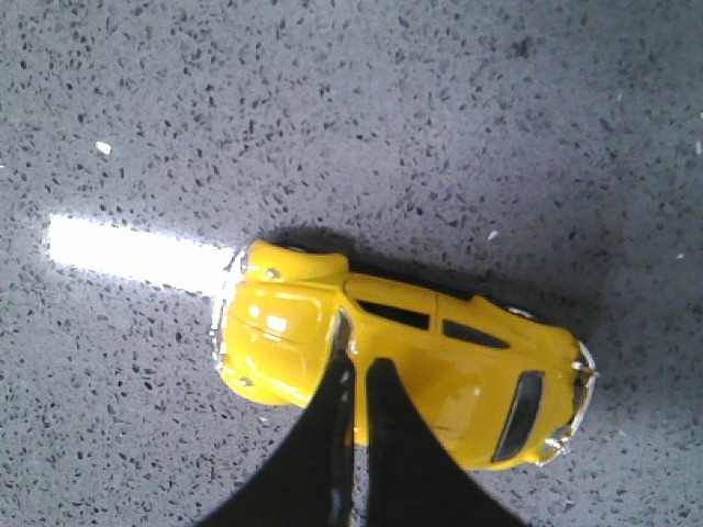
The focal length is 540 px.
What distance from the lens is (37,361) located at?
0.614 ft

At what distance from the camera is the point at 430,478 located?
72 mm

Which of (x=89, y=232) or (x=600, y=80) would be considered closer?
(x=600, y=80)

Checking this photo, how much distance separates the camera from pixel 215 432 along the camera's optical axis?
0.18m

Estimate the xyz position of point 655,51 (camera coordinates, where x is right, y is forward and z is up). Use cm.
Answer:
(8.4, 15.3, 5.7)

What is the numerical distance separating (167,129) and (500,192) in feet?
0.34

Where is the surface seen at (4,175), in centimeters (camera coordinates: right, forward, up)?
(-11.5, 17.8, 2.5)

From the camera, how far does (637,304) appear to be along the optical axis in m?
0.16

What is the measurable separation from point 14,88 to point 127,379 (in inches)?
3.99

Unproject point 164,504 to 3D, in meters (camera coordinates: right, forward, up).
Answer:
(-0.067, 0.190, -0.089)

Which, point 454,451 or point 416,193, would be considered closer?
point 454,451

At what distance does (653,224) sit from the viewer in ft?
0.52

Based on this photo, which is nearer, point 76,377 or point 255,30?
point 255,30

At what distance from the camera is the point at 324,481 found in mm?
72

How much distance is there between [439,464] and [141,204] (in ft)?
0.45

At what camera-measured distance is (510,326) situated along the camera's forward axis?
146 mm

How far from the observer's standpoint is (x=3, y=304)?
0.18m

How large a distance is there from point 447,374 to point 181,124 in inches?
4.35

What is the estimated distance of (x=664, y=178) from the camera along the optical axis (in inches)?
6.20

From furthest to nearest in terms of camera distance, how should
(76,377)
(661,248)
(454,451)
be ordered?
(76,377), (661,248), (454,451)

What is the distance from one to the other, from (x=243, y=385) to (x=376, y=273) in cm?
5.2

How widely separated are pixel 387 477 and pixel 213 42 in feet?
0.46

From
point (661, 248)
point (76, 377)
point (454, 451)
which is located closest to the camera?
point (454, 451)
